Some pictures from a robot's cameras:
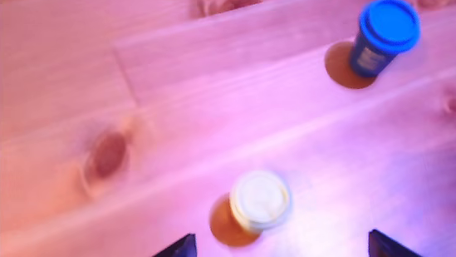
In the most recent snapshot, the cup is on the right.
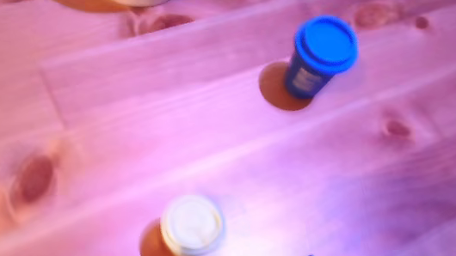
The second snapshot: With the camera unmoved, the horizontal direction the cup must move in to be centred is left.
